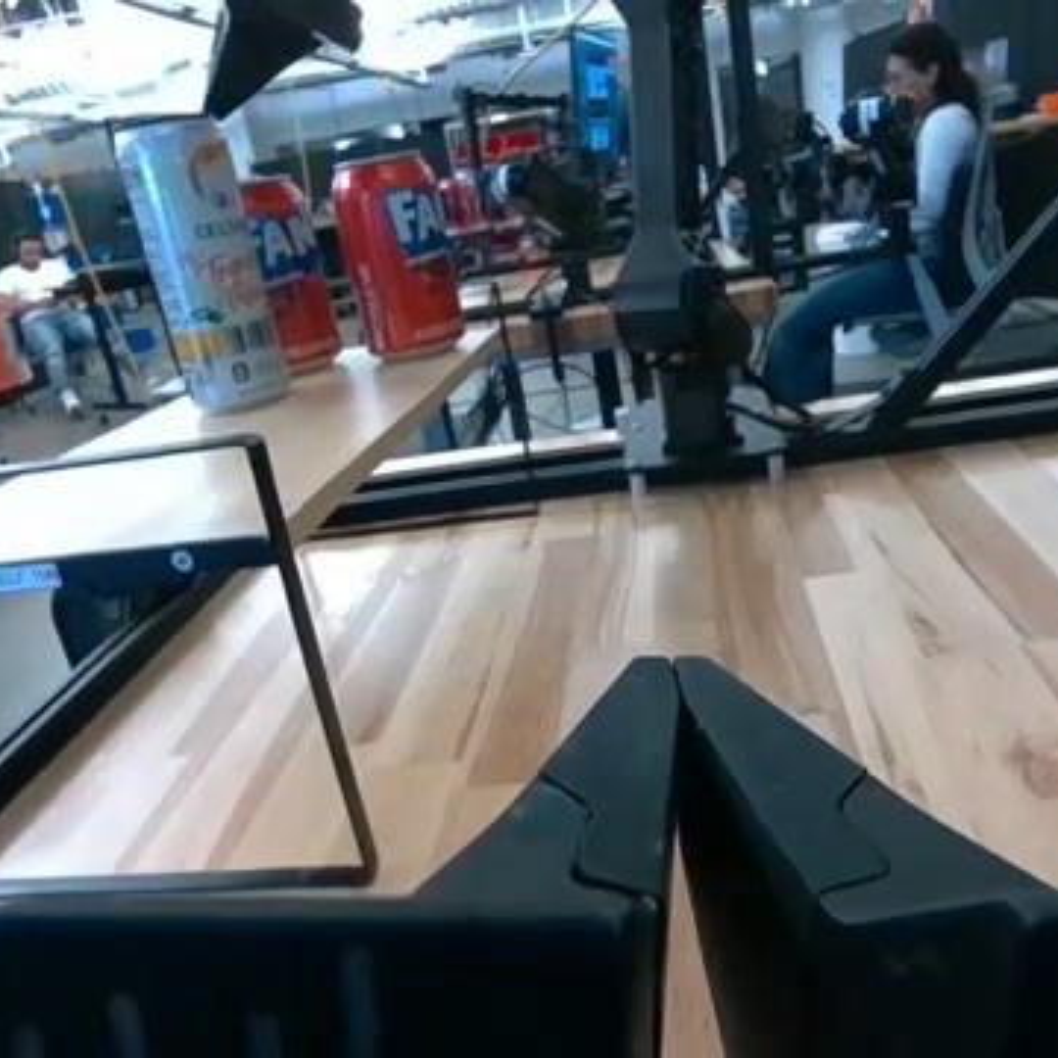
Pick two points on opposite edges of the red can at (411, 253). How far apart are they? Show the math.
Real size ≈ 6.4 cm
Opposite edges: (349, 266), (449, 246)
Apparent size = √((449 − 349)² + (266 − 246)²) = 102 px
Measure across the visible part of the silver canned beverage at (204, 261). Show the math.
Real size ≈ 5.5 cm
Opposite edges: (154, 277), (253, 247)
Apparent size = √((253 − 154)² + (277 − 247)²) = 103 px
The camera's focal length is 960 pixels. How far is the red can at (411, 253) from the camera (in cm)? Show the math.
Depth = focal length × real size / apparent size = 960 × 6.4 / 102 = 60.2 cm
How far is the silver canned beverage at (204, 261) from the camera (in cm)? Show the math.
Depth = focal length × real size / apparent size = 960 × 5.5 / 103 = 51.3 cm
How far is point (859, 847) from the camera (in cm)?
6.3
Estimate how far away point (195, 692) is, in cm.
54.9
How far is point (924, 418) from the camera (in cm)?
74.9
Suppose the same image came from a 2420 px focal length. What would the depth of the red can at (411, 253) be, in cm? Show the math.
Depth = focal length × real size / apparent size = 2420 × 6.4 / 102 = 151.8 cm
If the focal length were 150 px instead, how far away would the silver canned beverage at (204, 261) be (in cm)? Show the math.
Depth = focal length × real size / apparent size = 150 × 5.5 / 103 = 8.0 cm
